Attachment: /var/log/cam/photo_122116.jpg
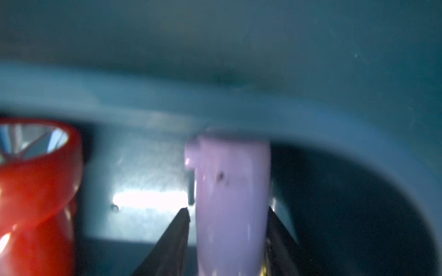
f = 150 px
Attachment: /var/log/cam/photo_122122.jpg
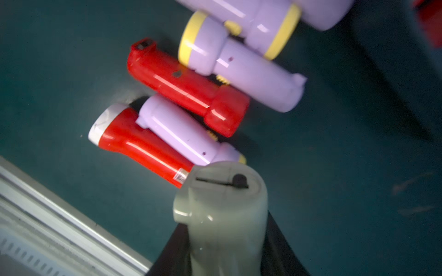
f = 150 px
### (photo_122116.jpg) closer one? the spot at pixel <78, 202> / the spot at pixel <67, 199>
The spot at pixel <67, 199>.

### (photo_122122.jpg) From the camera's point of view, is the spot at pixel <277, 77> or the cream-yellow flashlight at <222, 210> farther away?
The spot at pixel <277, 77>.

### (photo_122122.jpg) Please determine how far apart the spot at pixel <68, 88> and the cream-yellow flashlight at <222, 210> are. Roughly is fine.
232 millimetres.

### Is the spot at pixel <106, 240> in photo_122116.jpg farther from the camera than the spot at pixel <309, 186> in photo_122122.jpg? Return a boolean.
False

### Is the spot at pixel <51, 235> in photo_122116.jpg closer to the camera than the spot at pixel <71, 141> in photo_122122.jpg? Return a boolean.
True

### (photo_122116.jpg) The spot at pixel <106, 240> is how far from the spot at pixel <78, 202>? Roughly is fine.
33 millimetres.

